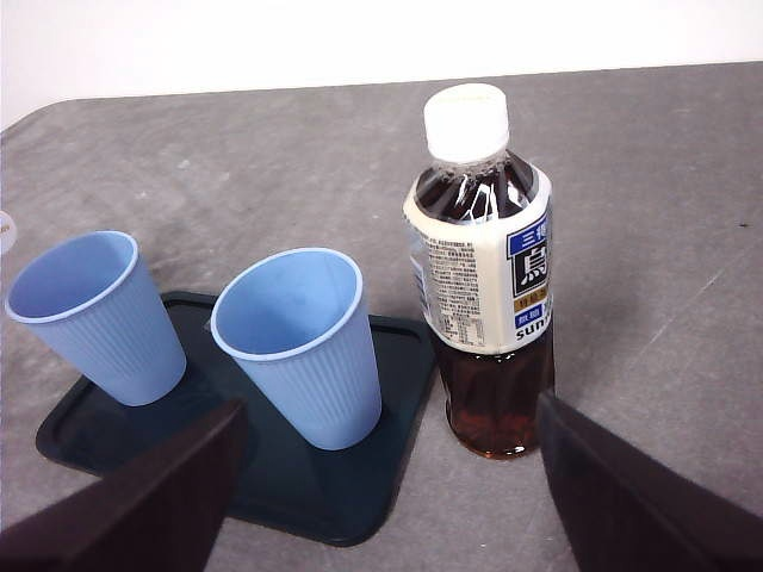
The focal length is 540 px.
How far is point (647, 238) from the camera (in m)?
0.416
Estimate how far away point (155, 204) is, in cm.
59.6
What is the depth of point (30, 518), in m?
0.075
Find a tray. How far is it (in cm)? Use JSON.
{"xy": [311, 489], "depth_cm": 31.5}
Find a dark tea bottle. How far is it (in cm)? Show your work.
Pixel: (483, 280)
Opposite edges: (415, 273), (550, 270)
Size in the image = sqrt((550 - 415)^2 + (273 - 270)^2) = 135 px
Real size ≈ 5.6 cm
Depth = focal length * real size / size in the image = 540 * 5.6 / 135 = 22.4 cm
